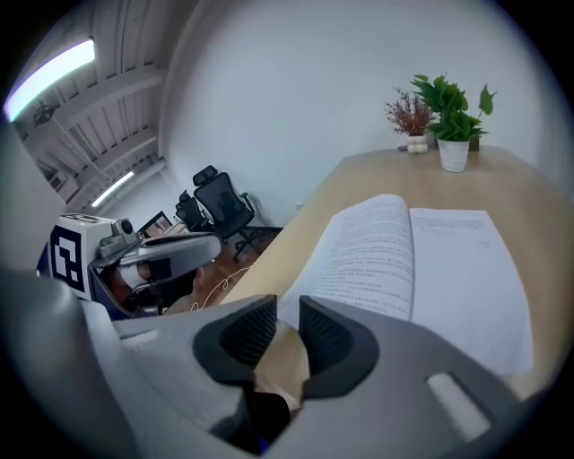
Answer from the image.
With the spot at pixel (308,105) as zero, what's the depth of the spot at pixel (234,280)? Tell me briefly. By about 0.867 metres.
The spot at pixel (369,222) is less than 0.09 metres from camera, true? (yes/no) No.
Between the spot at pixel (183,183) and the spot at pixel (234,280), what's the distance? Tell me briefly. About 3.093 metres apart.
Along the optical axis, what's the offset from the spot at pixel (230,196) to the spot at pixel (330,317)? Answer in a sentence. I'd say -1.657 metres.
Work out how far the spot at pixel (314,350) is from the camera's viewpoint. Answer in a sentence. It's roughly 0.077 metres from the lens.
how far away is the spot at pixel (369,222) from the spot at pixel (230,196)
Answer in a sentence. They're about 1.811 metres apart.
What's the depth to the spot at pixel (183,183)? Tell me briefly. Approximately 2.952 metres.
